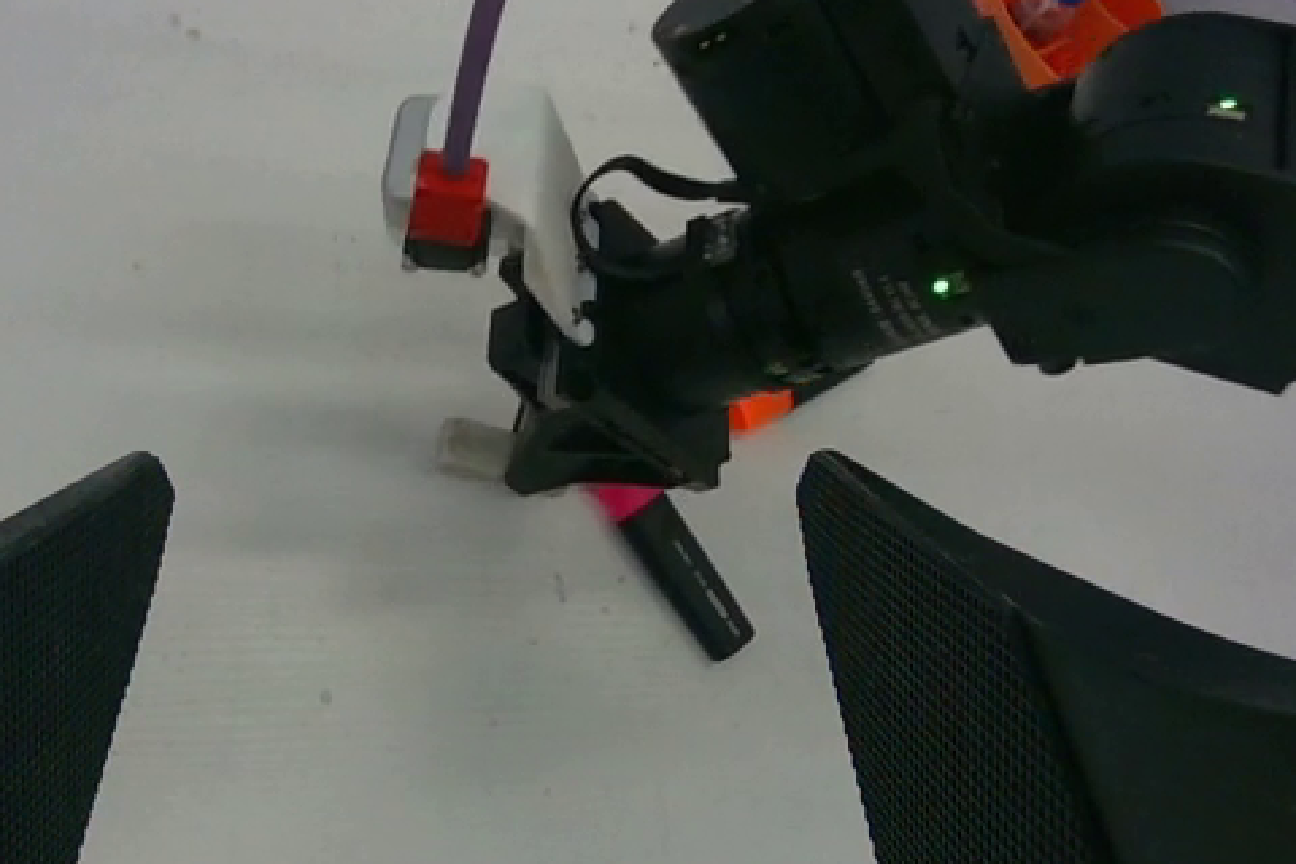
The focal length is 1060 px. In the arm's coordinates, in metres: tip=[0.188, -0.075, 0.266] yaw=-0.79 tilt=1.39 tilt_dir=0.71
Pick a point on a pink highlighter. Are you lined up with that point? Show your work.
Pink highlighter: pixel (649, 519)
Where the gripper would land if lowered straight down: (235, 792)
Offset right in the picture ≈ 0.156 m
Offset up in the picture ≈ 0.114 m
Picture right, in the arm's axes = (cos(yaw), sin(yaw)) = (cos(-0.79), sin(-0.79)) = (0.704, -0.710)
Picture up, in the arm's axes = (-sin(yaw), cos(yaw)) = (0.710, 0.704)
Move = offset right × picture right + offset up × picture up = 0.156 × (0.704, -0.710) + 0.114 × (0.710, 0.704) = (0.191, -0.031) m
Goal = tip + move = (0.188, -0.075) + (0.191, -0.031) = (0.379, -0.106) m
Distance to move = √(0.191² + (-0.031)²) = 0.193 m
Lined up (within 0.02 m)? 0.193 ≥ 0.02, so no
